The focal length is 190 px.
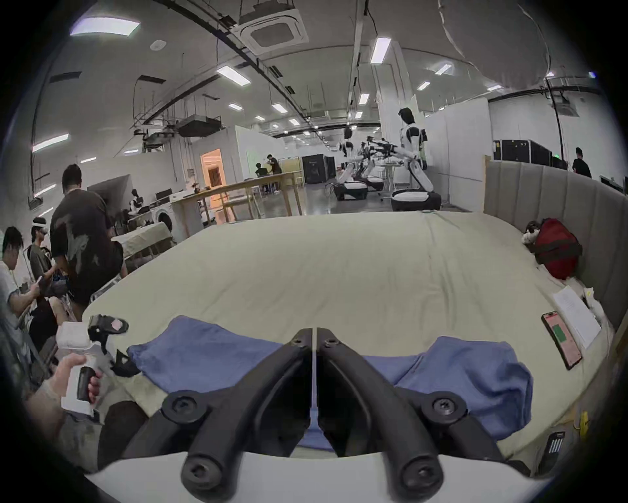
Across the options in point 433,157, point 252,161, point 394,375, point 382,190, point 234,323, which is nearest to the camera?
point 394,375

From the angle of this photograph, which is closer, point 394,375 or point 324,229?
point 394,375

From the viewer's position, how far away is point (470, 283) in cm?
35.6

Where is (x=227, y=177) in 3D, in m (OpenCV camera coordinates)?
(-3.470, -2.970, 6.545)

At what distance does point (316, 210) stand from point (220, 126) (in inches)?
237.27

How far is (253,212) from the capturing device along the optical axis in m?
3.441

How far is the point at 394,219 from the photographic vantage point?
34.78 inches

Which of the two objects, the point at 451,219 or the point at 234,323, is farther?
the point at 451,219

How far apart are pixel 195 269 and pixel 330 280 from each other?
0.532 m

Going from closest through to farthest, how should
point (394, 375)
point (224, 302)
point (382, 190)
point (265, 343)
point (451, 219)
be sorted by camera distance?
point (394, 375)
point (265, 343)
point (224, 302)
point (451, 219)
point (382, 190)

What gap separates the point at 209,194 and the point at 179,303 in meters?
1.940

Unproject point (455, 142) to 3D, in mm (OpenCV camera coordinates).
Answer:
(2261, -1737, 2049)

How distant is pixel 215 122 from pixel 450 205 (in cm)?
784.3

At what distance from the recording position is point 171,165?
222.85 inches

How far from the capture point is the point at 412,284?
0.405m

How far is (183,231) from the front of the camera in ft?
7.496

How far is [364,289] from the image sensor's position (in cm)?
41.8

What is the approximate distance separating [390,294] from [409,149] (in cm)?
241.7

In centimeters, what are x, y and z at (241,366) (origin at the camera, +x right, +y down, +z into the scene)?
(-11.8, 18.6, 25.0)

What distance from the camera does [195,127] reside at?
4.673m

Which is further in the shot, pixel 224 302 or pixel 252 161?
pixel 252 161

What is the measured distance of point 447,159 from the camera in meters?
2.387

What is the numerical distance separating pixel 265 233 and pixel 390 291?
2.286 feet
